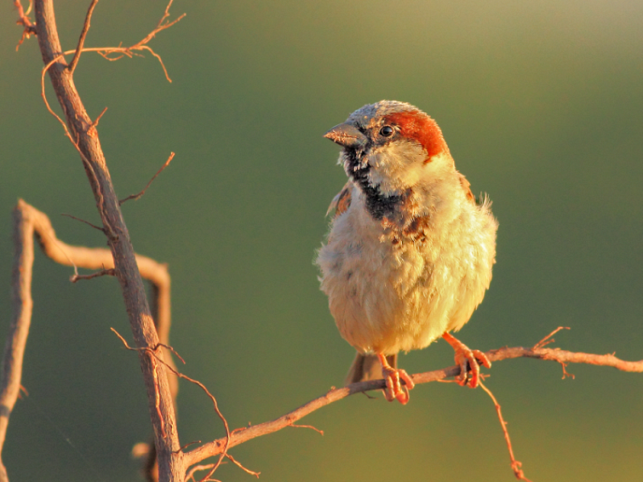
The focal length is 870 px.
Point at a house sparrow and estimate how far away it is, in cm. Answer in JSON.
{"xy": [403, 244], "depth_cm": 30.9}
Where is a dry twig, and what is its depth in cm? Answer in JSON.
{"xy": [507, 437], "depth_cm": 29.8}
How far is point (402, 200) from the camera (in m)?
0.31
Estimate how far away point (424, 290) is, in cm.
31.4
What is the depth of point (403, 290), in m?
0.31
